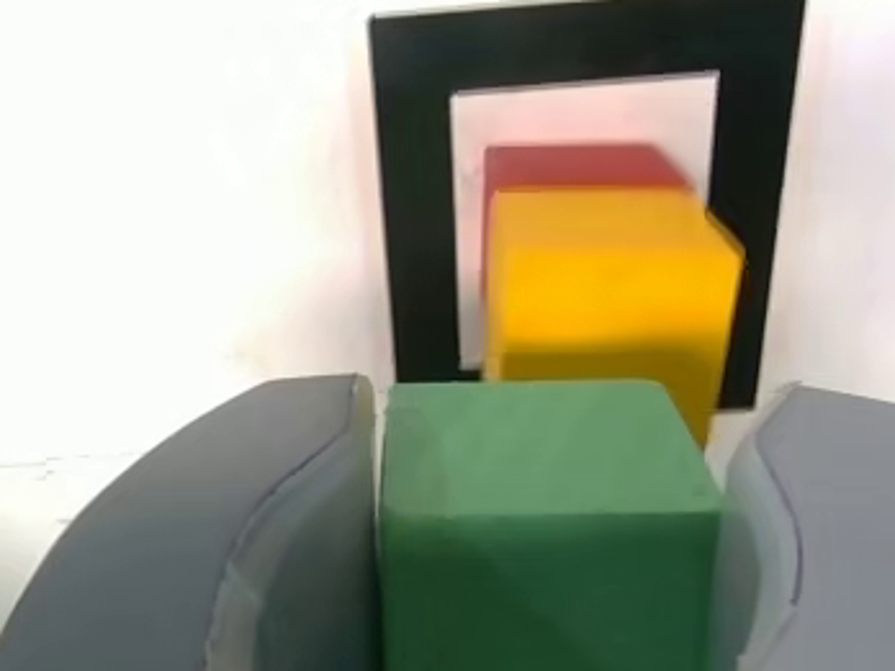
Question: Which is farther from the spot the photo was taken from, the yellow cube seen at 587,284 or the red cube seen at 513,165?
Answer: The red cube.

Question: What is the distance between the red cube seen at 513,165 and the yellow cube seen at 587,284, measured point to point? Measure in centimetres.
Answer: The distance is about 6.7 centimetres.

